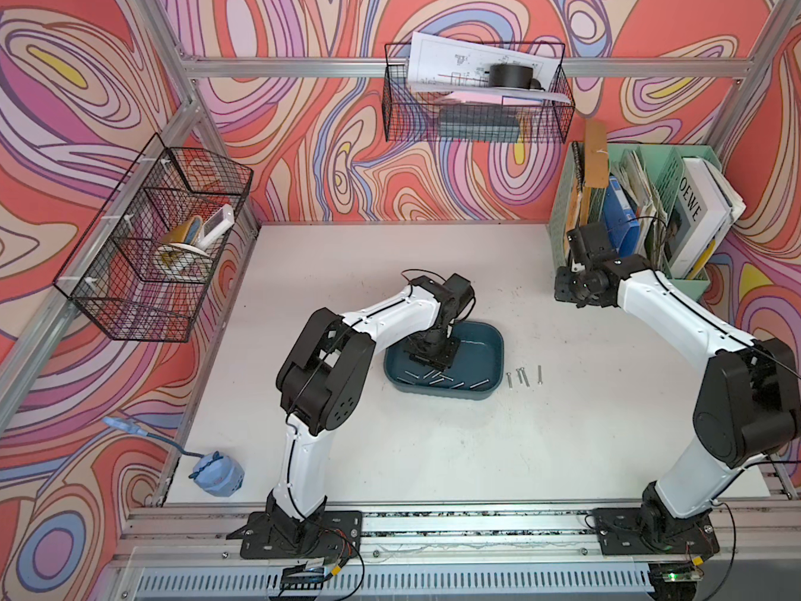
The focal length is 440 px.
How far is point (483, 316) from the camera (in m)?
1.04
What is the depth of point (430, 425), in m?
0.88
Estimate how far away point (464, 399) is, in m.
0.90
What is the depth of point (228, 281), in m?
1.14
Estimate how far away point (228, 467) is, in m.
0.76
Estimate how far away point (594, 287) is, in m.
0.68
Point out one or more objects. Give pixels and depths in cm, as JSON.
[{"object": "white tube in left basket", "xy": [216, 225], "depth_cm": 75.9}]
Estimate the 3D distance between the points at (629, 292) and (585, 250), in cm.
13.2
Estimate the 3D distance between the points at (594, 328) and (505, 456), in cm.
36.0
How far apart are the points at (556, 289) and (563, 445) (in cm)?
30.9
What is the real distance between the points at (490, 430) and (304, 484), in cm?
39.6
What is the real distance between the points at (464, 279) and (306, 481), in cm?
41.3
